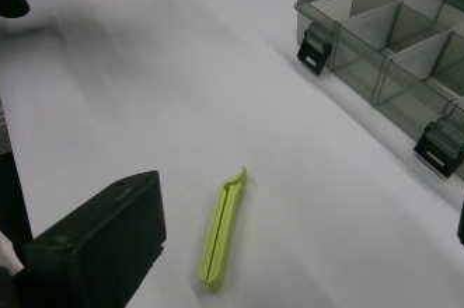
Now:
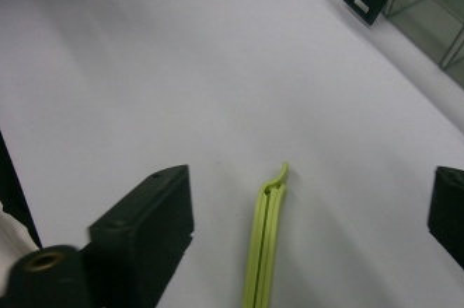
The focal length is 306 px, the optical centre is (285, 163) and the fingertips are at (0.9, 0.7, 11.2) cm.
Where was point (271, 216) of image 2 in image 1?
[228, 205]
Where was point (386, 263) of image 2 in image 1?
[324, 246]
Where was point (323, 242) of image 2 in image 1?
[272, 230]
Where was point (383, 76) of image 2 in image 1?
[327, 110]
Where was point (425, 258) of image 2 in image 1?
[357, 242]
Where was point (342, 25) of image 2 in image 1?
[297, 76]
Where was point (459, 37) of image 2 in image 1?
[378, 80]
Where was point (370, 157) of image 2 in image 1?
[315, 167]
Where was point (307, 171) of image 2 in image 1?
[263, 178]
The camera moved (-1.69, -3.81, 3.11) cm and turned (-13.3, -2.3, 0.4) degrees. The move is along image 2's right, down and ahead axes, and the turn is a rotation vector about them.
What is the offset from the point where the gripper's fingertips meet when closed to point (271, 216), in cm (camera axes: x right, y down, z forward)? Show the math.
Same point in image 1: (228, 205)
Lens distortion: small
Without the rotation = (228, 205) rotated by (13.3, 2.3, -0.4) degrees = (241, 134)
Parallax in y = 134 - 216 = -82 px
Pixels from centre = 134 - 163 = -29 px
Depth = (focal length × move down - pixels from centre × move ahead) / parallax = (306 × (-3.81) - (-29) × 3.11) / (-82) = (-1165.86 - (-90.19)) / (-82) = -1075.67 / (-82) = 13.1 cm
Right of the camera = (x - centre x) × depth / focal length = (271 - 285) × 13.1 / 306 = -0.6 cm
Down from the camera = (y - centre y) × depth / focal length = (216 - 163) × 13.1 / 306 = 2.3 cm
Offset = (right, down, depth) - fingertips = (-0.6, 2.3, 13.1) - (0.9, 0.7, 11.2) = (-1.5, 1.6, 1.9) cm
Between the fingers? no
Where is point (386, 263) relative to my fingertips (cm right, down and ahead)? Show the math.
Same point in image 1: (324, 246)
Lens distortion: small
Without the rotation = (324, 246) rotated by (13.3, 2.3, -0.4) degrees = (335, 173)
Parallax in y = 173 - 263 = -90 px
Pixels from centre = 173 - 163 = 10 px
Depth = (focal length × move down - pixels from centre × move ahead) / parallax = (306 × (-3.81) - 10 × 3.11) / (-90) = (-1165.86 - 31.1) / (-90) = -1196.96 / (-90) = 13.3 cm
Right of the camera = (x - centre x) × depth / focal length = (386 - 285) × 13.3 / 306 = 4.4 cm
Down from the camera = (y - centre y) × depth / focal length = (263 - 163) × 13.3 / 306 = 4.3 cm
Offset = (right, down, depth) - fingertips = (4.4, 4.3, 13.3) - (0.9, 0.7, 11.2) = (3.5, 3.6, 2.1) cm
Between the fingers? no
